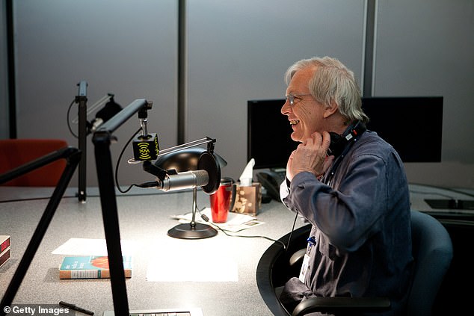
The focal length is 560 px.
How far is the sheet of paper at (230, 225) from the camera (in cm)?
239.6
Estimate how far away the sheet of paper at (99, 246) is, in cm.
195.4
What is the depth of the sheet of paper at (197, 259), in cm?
181.1
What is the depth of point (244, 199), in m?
2.53
